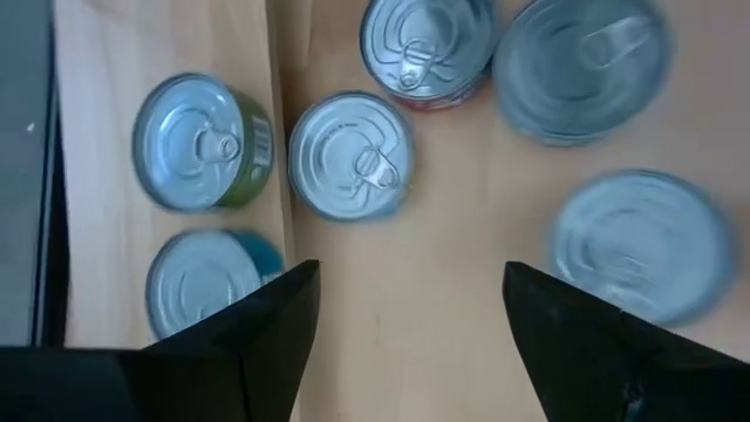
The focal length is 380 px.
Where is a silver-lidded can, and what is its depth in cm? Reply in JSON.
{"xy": [428, 39], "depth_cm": 21.8}
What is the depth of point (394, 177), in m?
0.239
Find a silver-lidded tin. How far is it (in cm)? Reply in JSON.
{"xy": [349, 144], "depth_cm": 24.8}
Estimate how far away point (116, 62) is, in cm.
29.0
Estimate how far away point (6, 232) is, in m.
0.363
